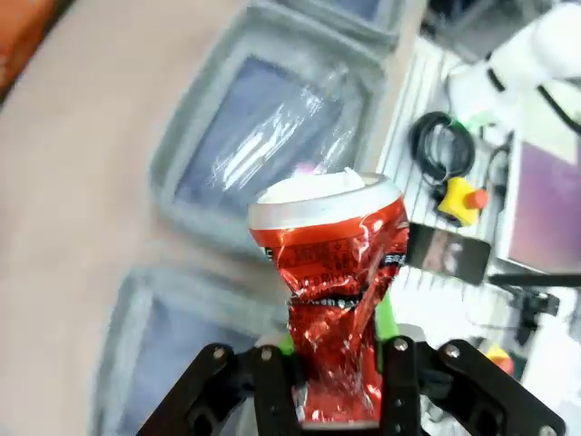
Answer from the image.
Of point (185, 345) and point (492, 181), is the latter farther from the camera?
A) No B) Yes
B
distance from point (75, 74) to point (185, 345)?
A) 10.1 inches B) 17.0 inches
B
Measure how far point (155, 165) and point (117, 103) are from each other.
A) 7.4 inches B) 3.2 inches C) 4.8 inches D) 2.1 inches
A
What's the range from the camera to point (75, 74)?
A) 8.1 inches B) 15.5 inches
B
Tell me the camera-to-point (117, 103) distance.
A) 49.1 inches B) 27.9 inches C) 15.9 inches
C
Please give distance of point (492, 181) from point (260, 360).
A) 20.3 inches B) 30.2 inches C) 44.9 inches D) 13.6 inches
B
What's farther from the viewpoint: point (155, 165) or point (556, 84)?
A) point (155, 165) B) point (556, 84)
B
